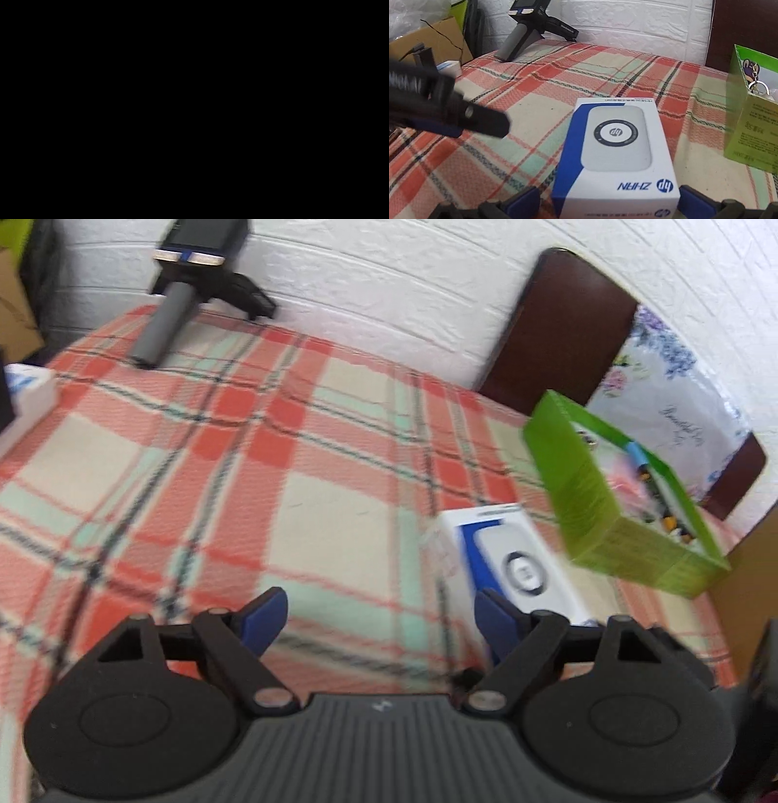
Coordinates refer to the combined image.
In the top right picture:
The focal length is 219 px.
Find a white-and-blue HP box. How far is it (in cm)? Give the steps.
Location: (615, 160)
Endpoints: (558, 160), (671, 160)
Size in pixels = 671 − 558 = 113 px
Physical size ≈ 7.3 cm
Distance = focal length × physical size / size in pixels = 219 × 7.3 / 113 = 14.1 cm
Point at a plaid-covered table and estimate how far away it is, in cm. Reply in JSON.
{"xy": [535, 99], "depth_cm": 25.9}
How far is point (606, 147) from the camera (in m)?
0.148
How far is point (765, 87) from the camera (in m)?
0.208
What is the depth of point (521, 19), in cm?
39.2
